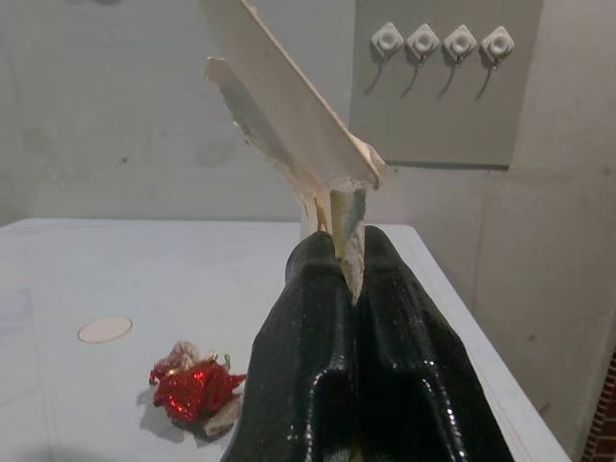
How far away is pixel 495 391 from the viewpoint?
1.055ft

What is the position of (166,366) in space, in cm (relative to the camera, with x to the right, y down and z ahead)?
(-10.2, 10.5, 29.4)

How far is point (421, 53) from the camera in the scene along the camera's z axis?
0.664 m

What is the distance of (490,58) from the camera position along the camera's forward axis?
0.660 meters

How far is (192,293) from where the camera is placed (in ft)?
1.586

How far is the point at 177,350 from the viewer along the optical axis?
0.303m

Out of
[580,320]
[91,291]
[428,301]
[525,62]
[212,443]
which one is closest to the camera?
[428,301]

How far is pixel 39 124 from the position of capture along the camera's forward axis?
82.0 centimetres

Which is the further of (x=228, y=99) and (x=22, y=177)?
(x=22, y=177)

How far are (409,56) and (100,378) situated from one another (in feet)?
2.130

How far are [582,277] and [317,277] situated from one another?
3.110 ft

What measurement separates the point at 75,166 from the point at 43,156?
0.072 meters

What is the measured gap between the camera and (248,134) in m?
0.120

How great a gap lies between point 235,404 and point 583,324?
86.2 centimetres

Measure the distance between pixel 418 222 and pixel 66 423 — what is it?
64.3 cm

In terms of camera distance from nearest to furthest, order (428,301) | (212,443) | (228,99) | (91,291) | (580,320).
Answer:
(428,301), (228,99), (212,443), (91,291), (580,320)

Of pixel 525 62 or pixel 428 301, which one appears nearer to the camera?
pixel 428 301

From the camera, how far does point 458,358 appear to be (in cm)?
6.0

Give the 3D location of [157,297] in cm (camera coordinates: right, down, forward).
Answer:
(-17.6, 8.5, 47.2)

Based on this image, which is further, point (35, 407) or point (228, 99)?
point (35, 407)

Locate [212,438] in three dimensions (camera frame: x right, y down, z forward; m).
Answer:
(-0.063, 0.148, 0.272)

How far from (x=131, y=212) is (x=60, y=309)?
16.78 inches

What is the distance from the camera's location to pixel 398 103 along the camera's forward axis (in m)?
0.691
